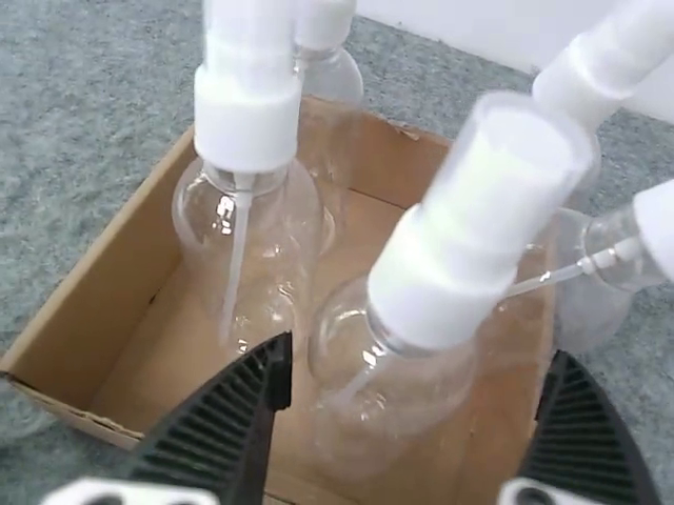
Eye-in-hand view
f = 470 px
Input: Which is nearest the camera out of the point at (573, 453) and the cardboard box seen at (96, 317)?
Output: The point at (573, 453) is closest.
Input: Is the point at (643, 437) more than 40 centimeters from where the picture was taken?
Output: nope
